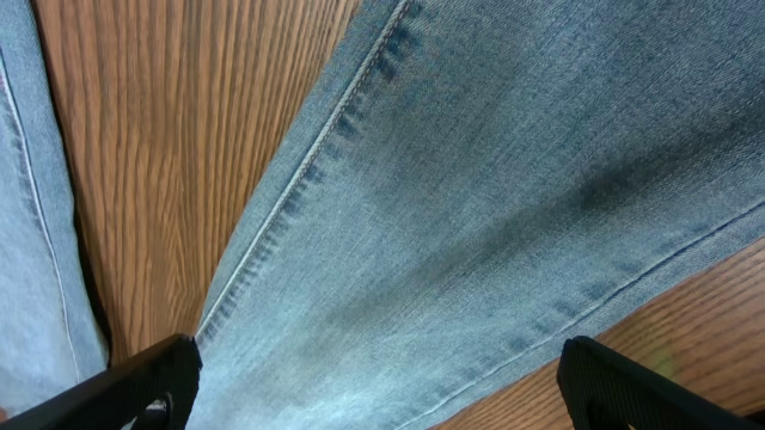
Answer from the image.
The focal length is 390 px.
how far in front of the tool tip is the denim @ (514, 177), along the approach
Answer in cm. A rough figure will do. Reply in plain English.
Only counting the approach direction, the denim @ (514, 177) is forward of the fingertip plane by 6 cm.

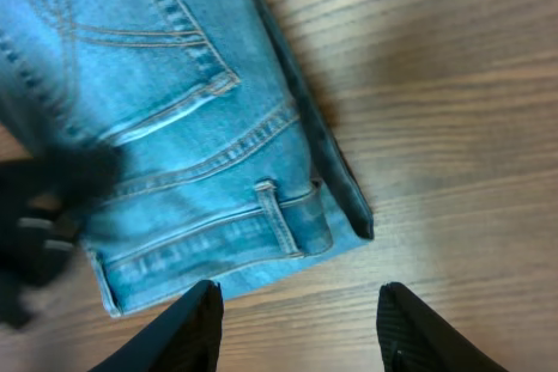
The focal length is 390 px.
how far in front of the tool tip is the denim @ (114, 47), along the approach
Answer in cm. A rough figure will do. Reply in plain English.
Only counting the approach direction, the denim @ (114, 47) is forward of the fingertip plane by 16 cm.

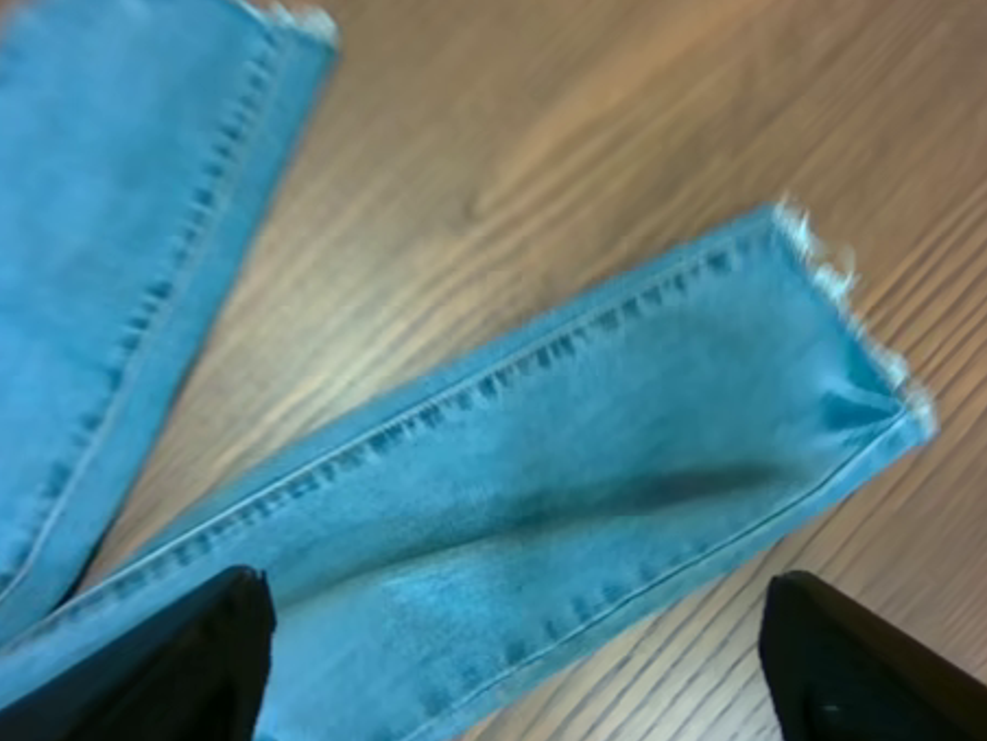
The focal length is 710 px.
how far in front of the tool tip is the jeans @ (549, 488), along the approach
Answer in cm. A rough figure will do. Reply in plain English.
Only counting the approach direction, the jeans @ (549, 488) is forward of the fingertip plane by 19 cm.

